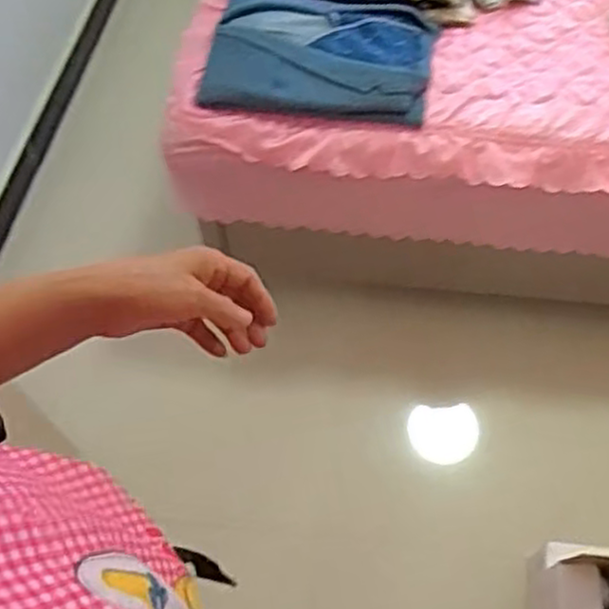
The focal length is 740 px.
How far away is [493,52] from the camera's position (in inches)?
49.67

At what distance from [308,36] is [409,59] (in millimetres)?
177

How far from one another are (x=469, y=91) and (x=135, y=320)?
34.76 inches

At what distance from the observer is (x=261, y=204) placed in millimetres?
1290

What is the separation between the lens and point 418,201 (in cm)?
124.1

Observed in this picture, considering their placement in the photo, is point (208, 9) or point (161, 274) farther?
point (208, 9)

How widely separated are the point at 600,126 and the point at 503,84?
0.18m

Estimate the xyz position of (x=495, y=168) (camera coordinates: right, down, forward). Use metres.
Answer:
(0.316, -0.227, 1.174)

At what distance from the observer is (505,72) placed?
4.038ft

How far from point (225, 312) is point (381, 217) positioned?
31.09 inches

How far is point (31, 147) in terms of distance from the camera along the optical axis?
2.06 m

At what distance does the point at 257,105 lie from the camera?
3.959 feet

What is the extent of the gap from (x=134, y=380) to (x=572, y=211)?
104.6cm

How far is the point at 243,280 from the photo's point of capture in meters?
0.56

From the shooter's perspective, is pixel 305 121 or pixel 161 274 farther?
pixel 305 121

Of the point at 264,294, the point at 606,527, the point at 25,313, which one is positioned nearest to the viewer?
the point at 25,313

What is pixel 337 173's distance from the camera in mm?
1211

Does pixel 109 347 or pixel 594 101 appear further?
pixel 109 347

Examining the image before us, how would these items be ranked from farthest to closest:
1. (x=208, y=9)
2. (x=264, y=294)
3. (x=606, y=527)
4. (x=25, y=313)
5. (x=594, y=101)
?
(x=606, y=527) → (x=208, y=9) → (x=594, y=101) → (x=264, y=294) → (x=25, y=313)

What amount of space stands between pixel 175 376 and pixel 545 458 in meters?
0.89

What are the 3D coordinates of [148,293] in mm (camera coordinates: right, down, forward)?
(-101, -10, 500)

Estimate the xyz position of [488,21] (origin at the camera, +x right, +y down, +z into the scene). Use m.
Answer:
(0.344, -0.534, 1.307)

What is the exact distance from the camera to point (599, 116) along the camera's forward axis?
1.18 m
